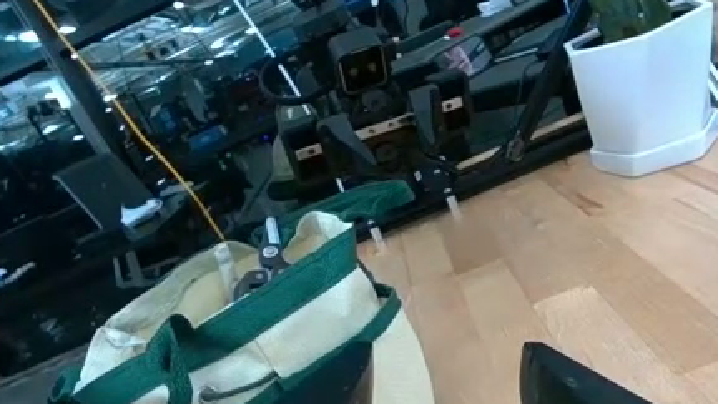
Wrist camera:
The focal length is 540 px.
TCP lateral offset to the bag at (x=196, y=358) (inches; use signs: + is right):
-4
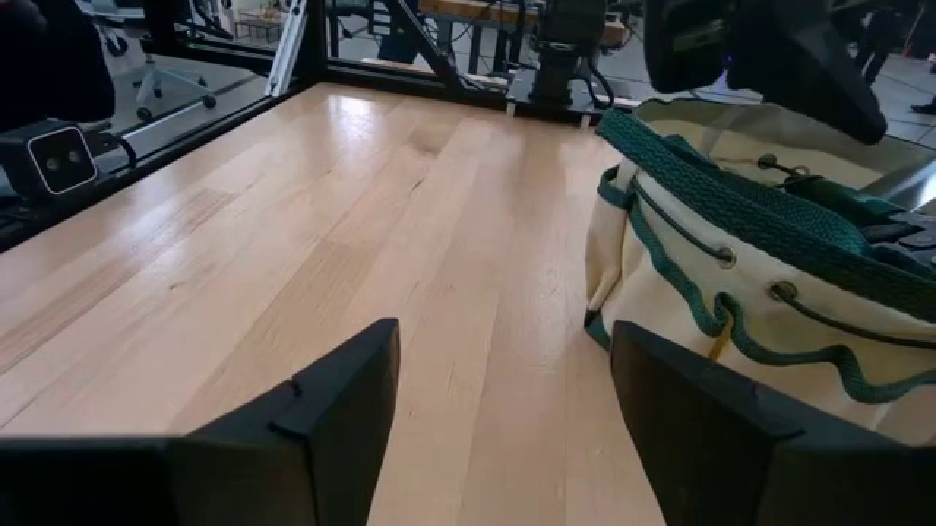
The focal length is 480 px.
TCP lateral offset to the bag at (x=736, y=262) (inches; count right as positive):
+4
